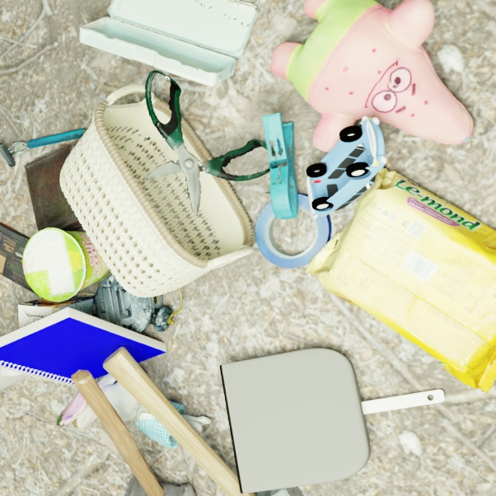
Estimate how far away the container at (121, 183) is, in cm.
93.5
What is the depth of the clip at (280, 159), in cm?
88.3
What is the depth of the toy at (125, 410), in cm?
105.0
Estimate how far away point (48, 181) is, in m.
1.058
